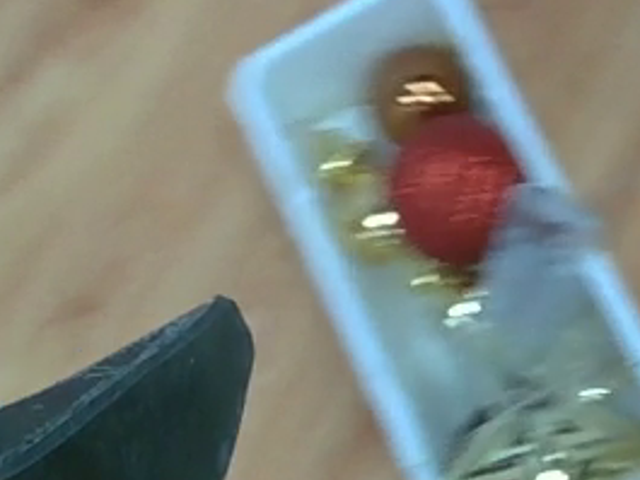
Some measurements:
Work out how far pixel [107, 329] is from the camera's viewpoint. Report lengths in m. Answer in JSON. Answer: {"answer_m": 0.51}
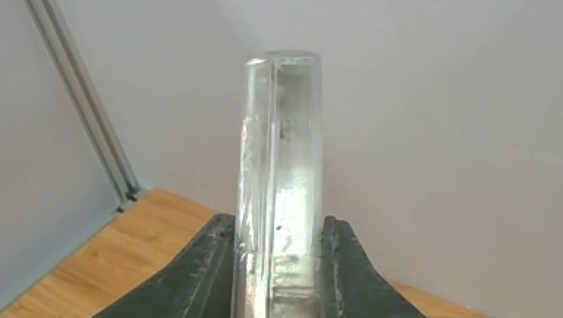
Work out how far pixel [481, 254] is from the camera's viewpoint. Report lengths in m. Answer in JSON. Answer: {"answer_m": 0.64}
